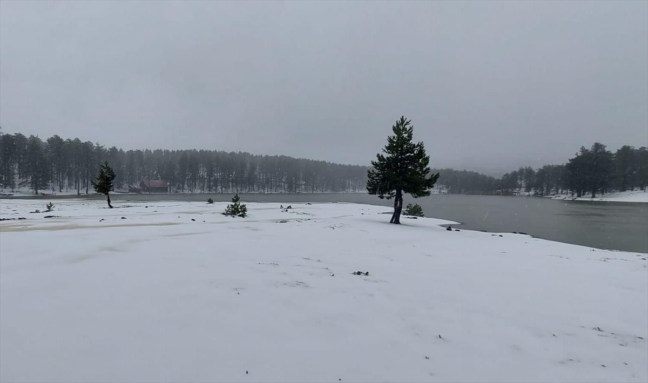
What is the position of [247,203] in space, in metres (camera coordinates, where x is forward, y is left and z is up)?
(47.84, 13.00, -2.11)

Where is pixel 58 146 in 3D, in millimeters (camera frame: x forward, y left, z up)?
(73062, 69099, 11785)

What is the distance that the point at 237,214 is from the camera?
73.3ft

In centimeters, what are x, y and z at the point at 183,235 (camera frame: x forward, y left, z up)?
(1141, 571, -177)

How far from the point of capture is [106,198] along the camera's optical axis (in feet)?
181

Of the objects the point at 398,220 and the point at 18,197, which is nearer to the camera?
the point at 398,220

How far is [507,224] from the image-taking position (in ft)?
99.7

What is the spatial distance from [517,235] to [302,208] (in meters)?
25.5

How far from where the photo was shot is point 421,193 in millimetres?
23203

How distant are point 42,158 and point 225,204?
63100 mm

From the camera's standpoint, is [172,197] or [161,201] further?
[172,197]

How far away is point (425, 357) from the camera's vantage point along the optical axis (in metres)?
3.43

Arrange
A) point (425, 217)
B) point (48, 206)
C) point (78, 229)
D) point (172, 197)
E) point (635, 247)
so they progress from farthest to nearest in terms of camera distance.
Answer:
point (172, 197) → point (425, 217) → point (48, 206) → point (635, 247) → point (78, 229)

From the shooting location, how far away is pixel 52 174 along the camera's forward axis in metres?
75.9

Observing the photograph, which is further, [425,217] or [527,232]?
[425,217]

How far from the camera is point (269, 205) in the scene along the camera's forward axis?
46156 mm

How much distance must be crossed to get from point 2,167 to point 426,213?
322ft

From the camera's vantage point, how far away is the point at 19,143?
73000 millimetres

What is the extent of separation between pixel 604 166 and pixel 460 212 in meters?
67.3

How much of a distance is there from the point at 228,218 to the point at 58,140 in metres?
88.7

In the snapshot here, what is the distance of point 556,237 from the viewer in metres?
22.1

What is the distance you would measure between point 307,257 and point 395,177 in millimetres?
16364

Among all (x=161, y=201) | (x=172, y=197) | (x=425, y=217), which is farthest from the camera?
(x=172, y=197)
